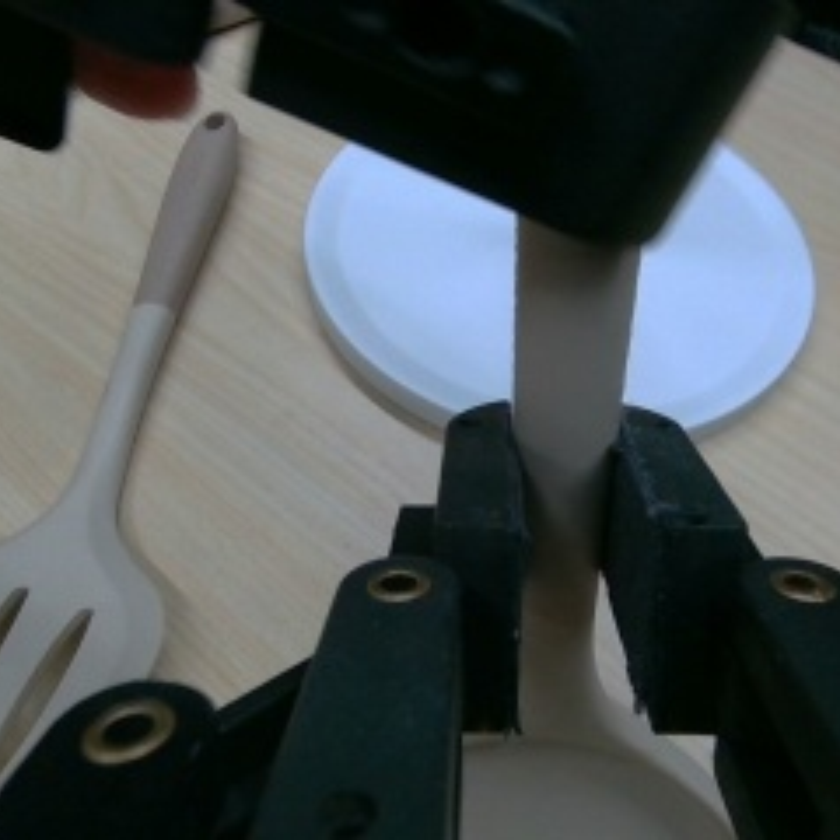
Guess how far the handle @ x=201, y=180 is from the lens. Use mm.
roughly 308 millimetres

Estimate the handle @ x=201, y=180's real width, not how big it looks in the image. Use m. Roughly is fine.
roughly 0.02 metres

